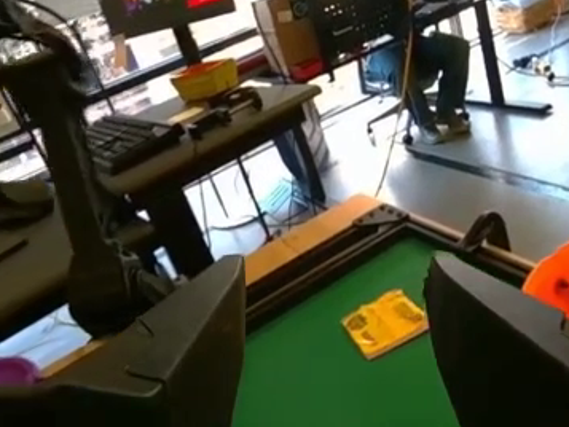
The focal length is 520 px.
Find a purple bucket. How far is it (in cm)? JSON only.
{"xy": [5, 370], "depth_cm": 49.2}
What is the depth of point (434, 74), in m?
3.074
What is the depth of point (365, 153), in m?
3.437
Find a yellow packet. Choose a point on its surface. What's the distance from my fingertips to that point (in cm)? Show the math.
Where the fingertips would meet: at (342, 274), depth ≈ 10.9 cm
Yellow packet: at (388, 321), depth ≈ 56.5 cm
Ahead = object depth - fingertip depth = 56.5 - 10.9 = 45.6 cm
Right of the fingertips ≈ 9.4 cm
Down from the fingertips ≈ 12.8 cm
Total distance = √(ahead² + right² + down²) = √(45.6² + 9.4² + 12.8²) = 48.3 cm
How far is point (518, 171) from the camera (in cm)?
256.7
